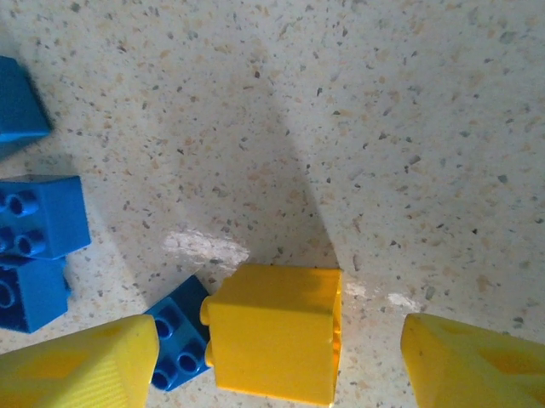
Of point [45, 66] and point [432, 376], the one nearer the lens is point [432, 376].
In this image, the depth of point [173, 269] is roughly 140 millimeters.
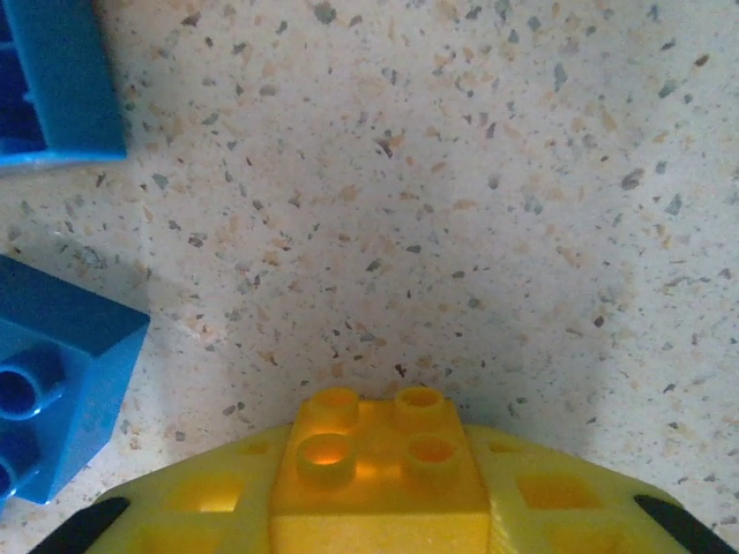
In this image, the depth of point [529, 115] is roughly 80 millimeters.
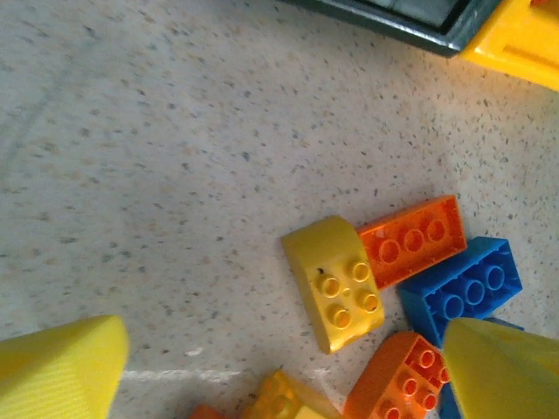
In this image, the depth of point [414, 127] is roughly 190 millimeters.
